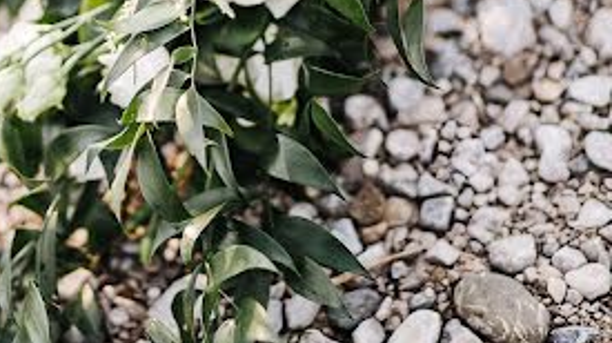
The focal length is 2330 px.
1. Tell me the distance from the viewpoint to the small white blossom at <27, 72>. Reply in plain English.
1.31 meters or so.
